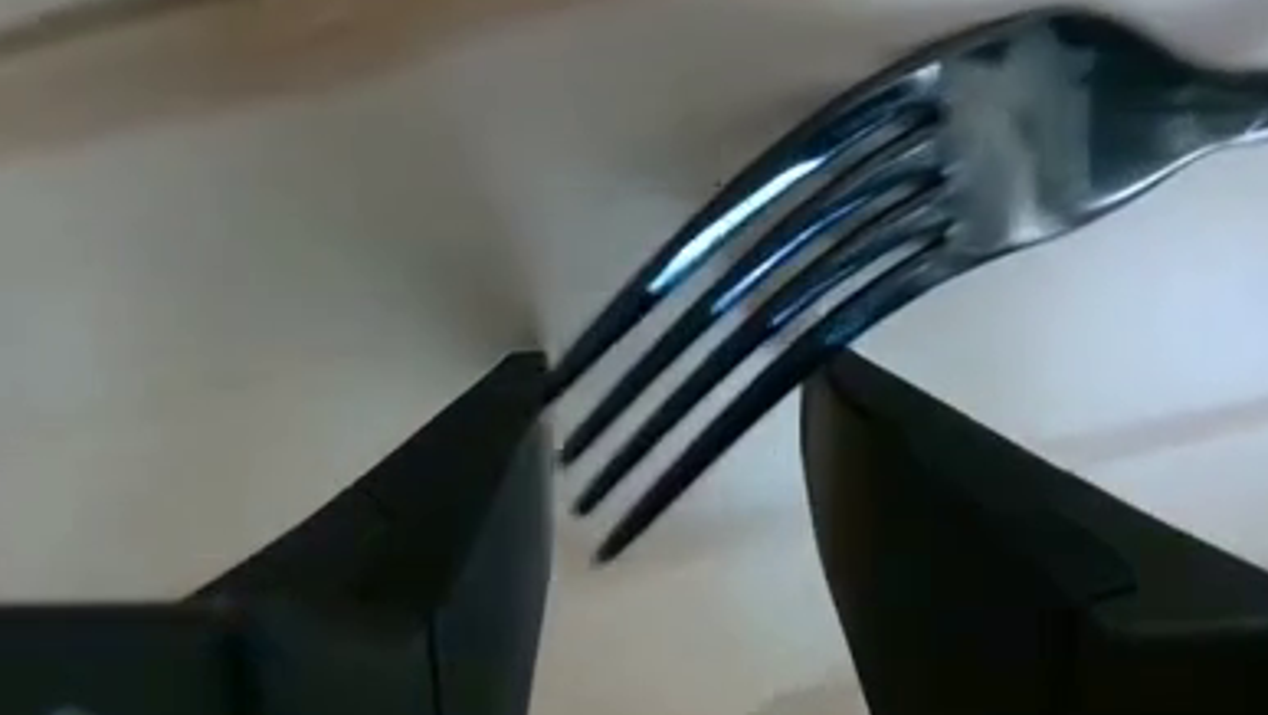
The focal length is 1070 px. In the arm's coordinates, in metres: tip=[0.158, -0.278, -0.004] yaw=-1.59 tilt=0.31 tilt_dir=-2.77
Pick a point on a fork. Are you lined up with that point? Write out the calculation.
Fork: pixel (1027, 122)
Where the gripper would land: (660, 351)
Offset right in the image ~ 0.033 m
Offset up in the image ~ 0.028 m
Image right, in the arm's axes = (cos(yaw), sin(yaw)) = (cos(-1.59), sin(-1.59)) = (-0.019, -1.000)
Image up, in the arm's axes = (-sin(yaw), cos(yaw)) = (1.000, -0.019)
Move = offset right * image right + offset up * image up = 0.033 * (-0.019, -1.000) + 0.028 * (1.000, -0.019) = (0.027, -0.034) m
New position = tip + move = (0.158, -0.278) + (0.027, -0.034) = (0.185, -0.312) m
Distance to move = sqrt(0.027**2 + (-0.034)**2) = 0.043 m
Lined up (within 0.02 m)? 0.043 >= 0.02, so no
